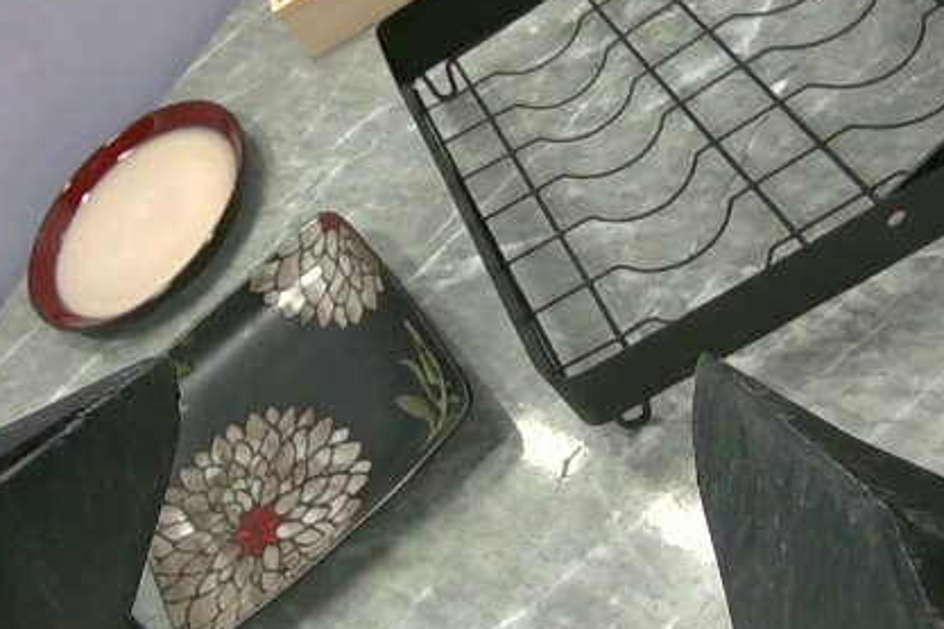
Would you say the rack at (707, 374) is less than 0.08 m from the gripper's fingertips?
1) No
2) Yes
2) Yes
